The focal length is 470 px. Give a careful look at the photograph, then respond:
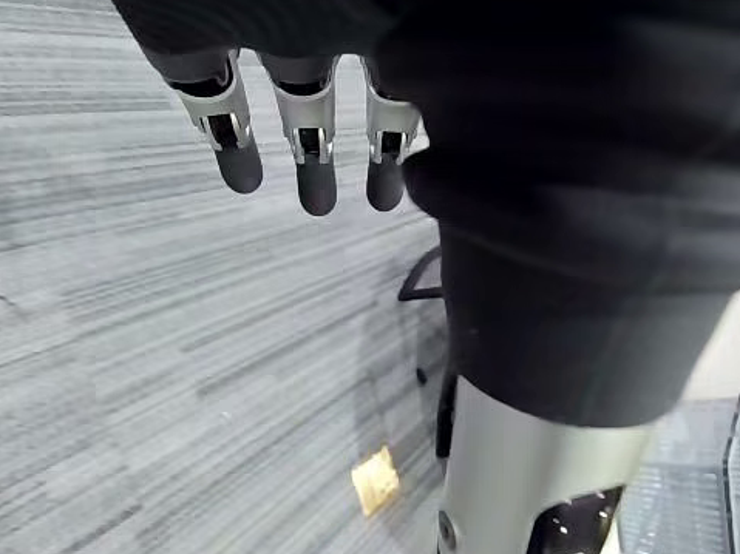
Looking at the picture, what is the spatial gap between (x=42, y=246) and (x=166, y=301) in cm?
15.4

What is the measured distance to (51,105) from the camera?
1.924 ft

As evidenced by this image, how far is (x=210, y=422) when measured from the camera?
0.704m

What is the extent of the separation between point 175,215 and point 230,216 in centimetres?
8.5

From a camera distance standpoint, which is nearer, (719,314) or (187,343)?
(719,314)

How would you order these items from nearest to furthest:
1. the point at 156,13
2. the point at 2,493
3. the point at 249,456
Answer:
1. the point at 156,13
2. the point at 2,493
3. the point at 249,456

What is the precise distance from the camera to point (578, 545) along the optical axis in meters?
0.074

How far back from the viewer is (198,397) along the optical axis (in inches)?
27.24

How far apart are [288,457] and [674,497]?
0.709 m

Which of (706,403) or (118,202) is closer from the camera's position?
(118,202)

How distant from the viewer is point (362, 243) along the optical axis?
0.941 m

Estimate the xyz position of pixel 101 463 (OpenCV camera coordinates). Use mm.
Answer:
(-326, 227, 603)

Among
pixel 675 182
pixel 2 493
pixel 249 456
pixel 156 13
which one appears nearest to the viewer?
pixel 675 182

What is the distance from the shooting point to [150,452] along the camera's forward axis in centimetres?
64.4

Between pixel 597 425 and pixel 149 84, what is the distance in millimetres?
746

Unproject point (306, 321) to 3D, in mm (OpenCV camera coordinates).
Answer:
(-110, 79, 833)

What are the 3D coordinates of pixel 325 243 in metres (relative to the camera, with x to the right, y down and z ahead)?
(-0.082, -0.063, 0.874)

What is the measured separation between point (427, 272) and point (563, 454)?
103.1 centimetres

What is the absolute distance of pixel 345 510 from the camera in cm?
86.6

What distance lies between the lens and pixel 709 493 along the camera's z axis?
2.609ft

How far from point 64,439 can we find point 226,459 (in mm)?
215

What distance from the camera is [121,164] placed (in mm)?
635
